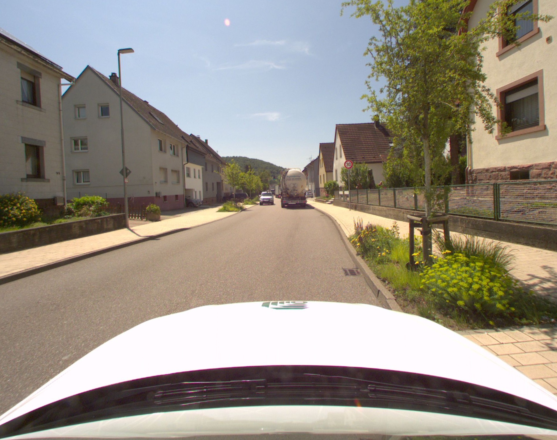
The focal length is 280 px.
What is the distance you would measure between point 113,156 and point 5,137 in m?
13.0

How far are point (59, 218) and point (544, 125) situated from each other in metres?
17.0

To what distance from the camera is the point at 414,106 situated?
12.1 ft

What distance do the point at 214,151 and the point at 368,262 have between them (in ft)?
178

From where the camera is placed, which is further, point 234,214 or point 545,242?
point 234,214

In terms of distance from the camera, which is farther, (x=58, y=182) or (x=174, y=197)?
(x=174, y=197)

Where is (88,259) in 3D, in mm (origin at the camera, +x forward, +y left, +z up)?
(6968, 4603, -924)

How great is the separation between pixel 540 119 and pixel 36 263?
13564 mm

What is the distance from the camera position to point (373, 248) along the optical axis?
615 centimetres

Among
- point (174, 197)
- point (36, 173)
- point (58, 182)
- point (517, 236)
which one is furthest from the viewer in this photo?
point (174, 197)

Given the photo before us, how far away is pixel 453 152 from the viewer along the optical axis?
19984mm

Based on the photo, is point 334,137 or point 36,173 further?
point 334,137

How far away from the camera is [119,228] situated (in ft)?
41.7

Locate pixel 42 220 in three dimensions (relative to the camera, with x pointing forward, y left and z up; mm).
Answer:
(9869, 8195, 2)

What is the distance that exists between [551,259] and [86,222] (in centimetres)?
1313

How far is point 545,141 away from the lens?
7906mm

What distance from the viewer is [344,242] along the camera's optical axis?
328 inches

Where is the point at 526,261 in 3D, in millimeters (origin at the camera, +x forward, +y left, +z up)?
(4848, -4236, -681)

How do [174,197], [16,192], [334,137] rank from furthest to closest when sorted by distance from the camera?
[334,137] > [174,197] > [16,192]

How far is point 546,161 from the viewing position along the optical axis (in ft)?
26.0

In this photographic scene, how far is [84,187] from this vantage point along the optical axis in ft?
76.9

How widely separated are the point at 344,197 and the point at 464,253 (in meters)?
18.9

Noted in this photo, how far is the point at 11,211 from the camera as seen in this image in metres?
8.66
